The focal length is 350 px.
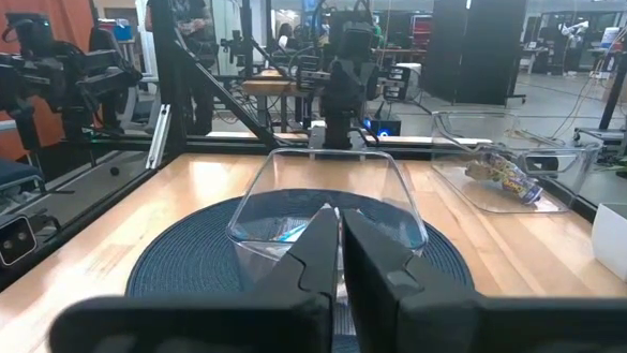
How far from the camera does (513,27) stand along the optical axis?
14.887ft

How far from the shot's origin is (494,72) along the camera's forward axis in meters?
4.80

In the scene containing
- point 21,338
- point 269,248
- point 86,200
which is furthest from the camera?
point 86,200

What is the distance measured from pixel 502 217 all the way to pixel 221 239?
1.328ft

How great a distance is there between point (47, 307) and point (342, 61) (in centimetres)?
49.4

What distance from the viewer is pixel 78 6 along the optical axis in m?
2.51

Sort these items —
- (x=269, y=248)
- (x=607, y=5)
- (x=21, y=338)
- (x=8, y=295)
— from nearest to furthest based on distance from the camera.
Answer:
(x=269, y=248), (x=21, y=338), (x=8, y=295), (x=607, y=5)

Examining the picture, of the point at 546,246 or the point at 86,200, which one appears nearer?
the point at 546,246

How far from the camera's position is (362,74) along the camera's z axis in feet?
1.84

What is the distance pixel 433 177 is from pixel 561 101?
16.419 feet

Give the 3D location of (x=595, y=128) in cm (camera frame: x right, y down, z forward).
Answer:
(321.7, -55.0, 398.3)

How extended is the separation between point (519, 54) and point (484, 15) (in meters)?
0.71

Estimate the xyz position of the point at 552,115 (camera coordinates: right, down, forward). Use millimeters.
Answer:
(3034, -776, 4423)

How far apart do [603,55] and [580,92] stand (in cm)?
50.4

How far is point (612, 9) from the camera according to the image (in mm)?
3908

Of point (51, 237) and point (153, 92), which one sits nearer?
point (51, 237)

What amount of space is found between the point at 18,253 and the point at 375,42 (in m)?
0.57

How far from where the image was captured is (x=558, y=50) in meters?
4.38

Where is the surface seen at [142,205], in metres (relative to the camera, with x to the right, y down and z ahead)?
(-0.269, 0.045, 0.536)

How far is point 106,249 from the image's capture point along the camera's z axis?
42.2 cm

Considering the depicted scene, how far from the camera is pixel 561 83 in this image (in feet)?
14.70

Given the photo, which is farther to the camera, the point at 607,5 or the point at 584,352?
the point at 607,5

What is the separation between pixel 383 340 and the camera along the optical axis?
0.07 metres
